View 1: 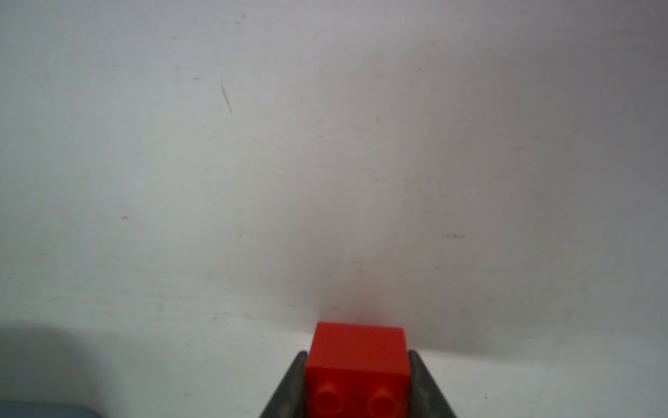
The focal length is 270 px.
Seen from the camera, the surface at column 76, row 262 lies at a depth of 12.2 cm.
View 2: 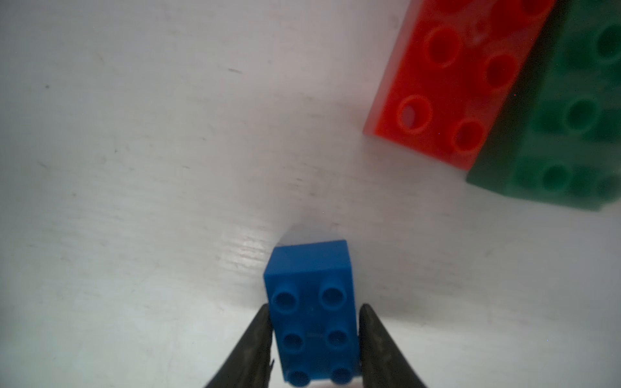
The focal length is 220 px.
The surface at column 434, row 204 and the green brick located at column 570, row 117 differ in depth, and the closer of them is the green brick located at column 570, row 117.
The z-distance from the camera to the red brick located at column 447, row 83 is 6.0 cm.
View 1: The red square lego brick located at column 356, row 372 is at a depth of 7.4 cm.
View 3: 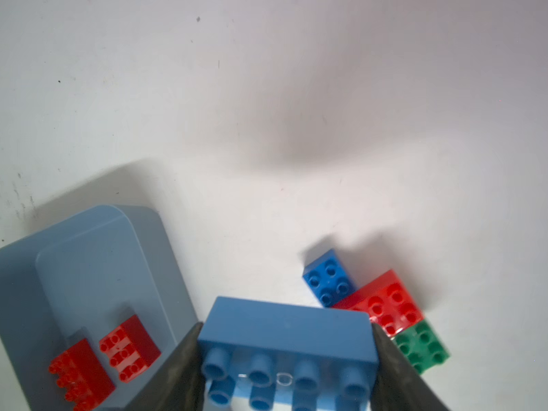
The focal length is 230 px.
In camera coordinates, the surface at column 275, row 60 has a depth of 19.5 cm.
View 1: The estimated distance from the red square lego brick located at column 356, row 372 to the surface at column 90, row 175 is 12.4 cm.
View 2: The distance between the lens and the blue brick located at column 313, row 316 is 7.9 cm.
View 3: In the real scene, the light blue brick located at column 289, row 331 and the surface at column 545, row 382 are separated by 25.5 cm, point to point.
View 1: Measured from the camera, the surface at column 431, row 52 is 8.6 cm away.
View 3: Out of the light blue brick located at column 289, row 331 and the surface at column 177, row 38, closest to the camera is the light blue brick located at column 289, row 331.
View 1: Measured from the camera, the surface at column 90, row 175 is 11.4 cm away.
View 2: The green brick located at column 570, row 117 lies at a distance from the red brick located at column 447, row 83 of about 3.8 cm.
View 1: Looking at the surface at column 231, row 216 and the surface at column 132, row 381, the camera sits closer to the surface at column 231, row 216.
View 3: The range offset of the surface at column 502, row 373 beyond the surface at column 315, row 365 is 10.8 cm.
